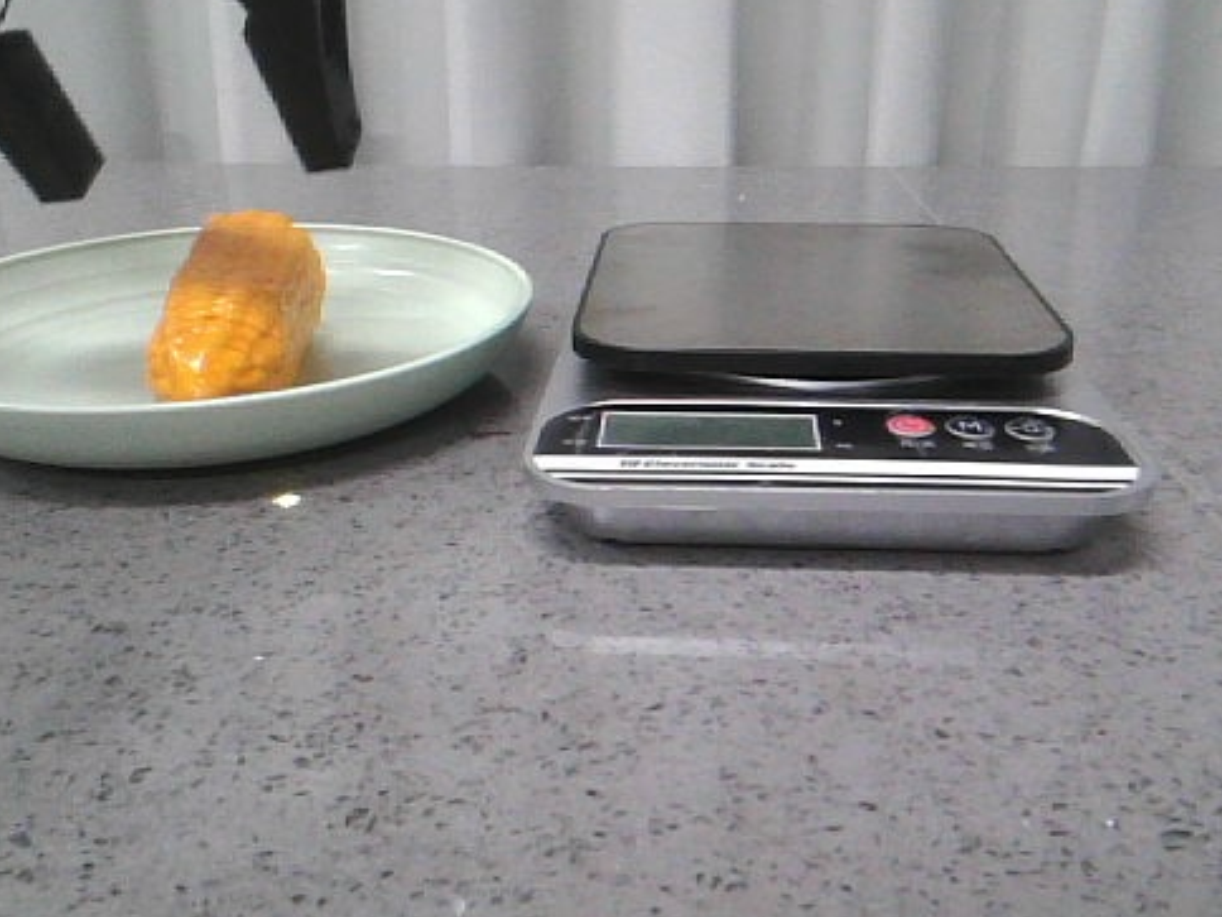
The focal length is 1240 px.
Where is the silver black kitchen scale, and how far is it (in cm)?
(786, 372), 32.3 cm
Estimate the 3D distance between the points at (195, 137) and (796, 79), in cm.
40.5
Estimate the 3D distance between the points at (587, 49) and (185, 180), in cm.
29.0
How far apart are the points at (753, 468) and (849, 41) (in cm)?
58.0
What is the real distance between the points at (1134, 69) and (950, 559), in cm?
56.6
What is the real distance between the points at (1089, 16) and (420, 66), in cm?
42.4
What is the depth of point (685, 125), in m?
0.753
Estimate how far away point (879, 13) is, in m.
0.735
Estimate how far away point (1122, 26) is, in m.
0.730
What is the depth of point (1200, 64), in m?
0.810
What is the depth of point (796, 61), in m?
0.817
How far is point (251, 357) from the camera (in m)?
0.326
